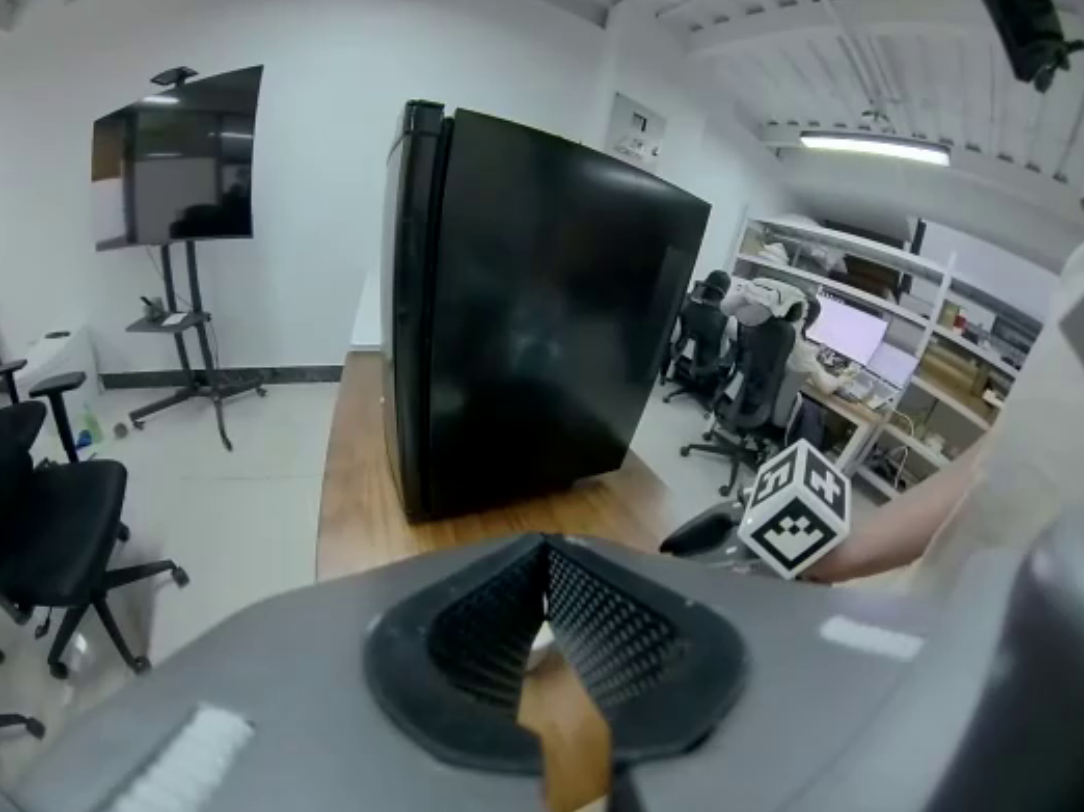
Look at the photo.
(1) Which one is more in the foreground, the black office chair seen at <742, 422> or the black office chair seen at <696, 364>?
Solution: black office chair seen at <742, 422>
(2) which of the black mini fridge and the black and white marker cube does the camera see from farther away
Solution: black mini fridge
